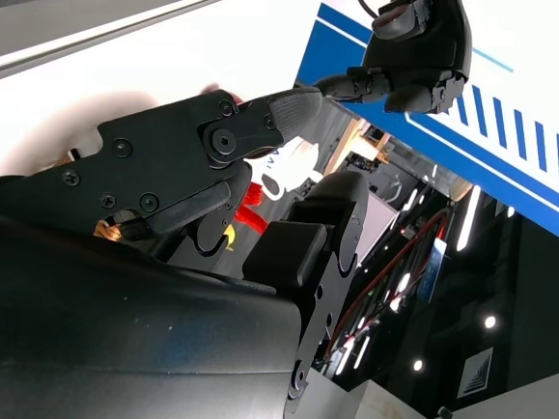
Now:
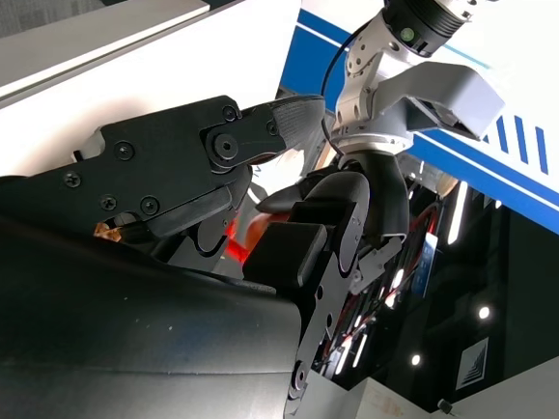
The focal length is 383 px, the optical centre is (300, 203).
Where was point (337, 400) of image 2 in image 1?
[336, 400]
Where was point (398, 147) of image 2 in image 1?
moved
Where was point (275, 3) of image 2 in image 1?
out of view
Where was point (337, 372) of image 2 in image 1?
[338, 372]
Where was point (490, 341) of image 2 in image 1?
[495, 351]
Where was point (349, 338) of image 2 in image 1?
[352, 339]
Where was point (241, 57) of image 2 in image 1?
[259, 44]
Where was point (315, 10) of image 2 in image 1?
[336, 5]
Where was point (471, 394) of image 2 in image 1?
[473, 403]
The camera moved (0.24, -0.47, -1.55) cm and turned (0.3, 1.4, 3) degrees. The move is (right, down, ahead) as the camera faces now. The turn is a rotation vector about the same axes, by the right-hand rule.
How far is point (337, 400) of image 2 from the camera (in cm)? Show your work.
Same point in image 1: (336, 400)
Lens distortion: small
With the camera's turn undone = (336, 400) rotated by (-0.3, -1.4, -3) degrees = (337, 400)
Disparity in x = 337 − 337 = 0 px, too small to triangulate
Depth ≈ 301.1 cm
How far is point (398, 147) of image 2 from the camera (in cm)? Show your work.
Same point in image 1: it moved, so can't triangulate
Depth ≈ 34.9 cm
